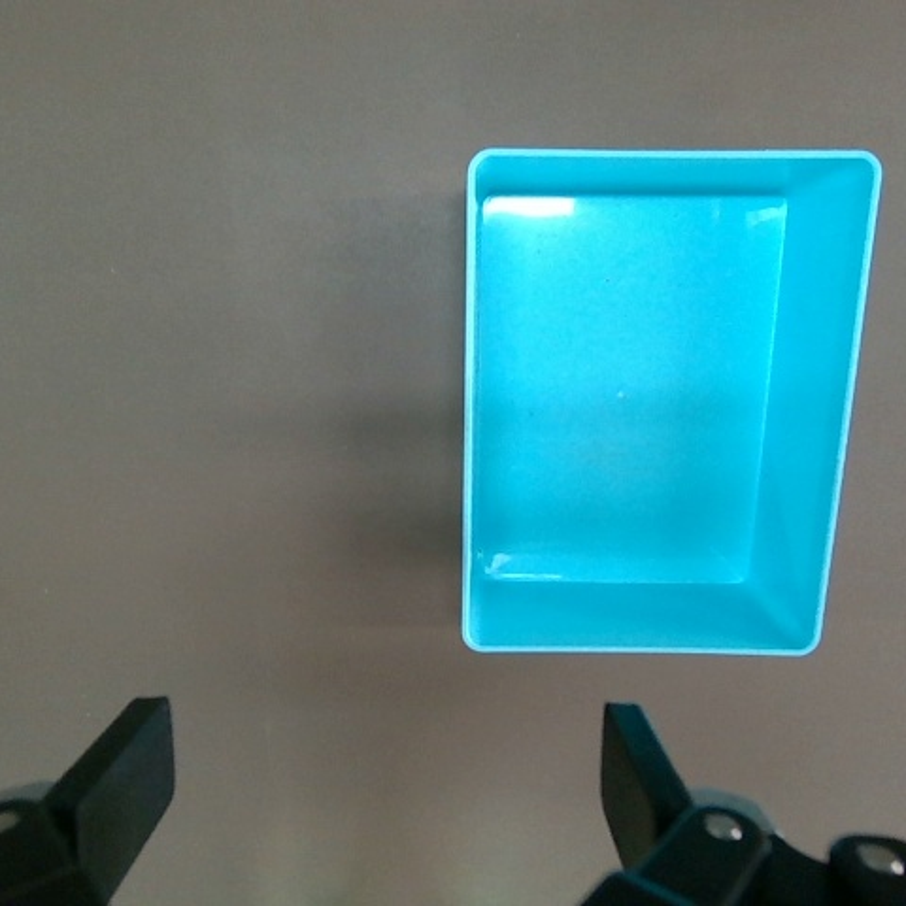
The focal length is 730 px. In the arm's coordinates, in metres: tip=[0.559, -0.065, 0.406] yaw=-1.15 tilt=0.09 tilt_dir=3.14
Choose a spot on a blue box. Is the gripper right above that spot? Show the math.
Blue box: pixel (667, 301)
Going straight down, the gripper lands at: (441, 431)
Gap right in the picture ≈ 0.166 m
Gap up in the picture ≈ 0.097 m
Picture right, in the arm's axes = (cos(yaw), sin(yaw)) = (cos(-1.15), sin(-1.15)) = (0.408, -0.913)
Picture up, in the arm's axes = (-sin(yaw), cos(yaw)) = (0.913, 0.408)
Move = gap right × picture right + gap up × picture up = 0.166 × (0.408, -0.913) + 0.097 × (0.913, 0.408) = (0.156, -0.112) m
Target = tip + move = (0.559, -0.065) + (0.156, -0.112) = (0.715, -0.177) m
Distance to move = √(0.156² + (-0.112)²) = 0.192 m
Lined up (within 0.02 m)? 0.192 ≥ 0.02, so no
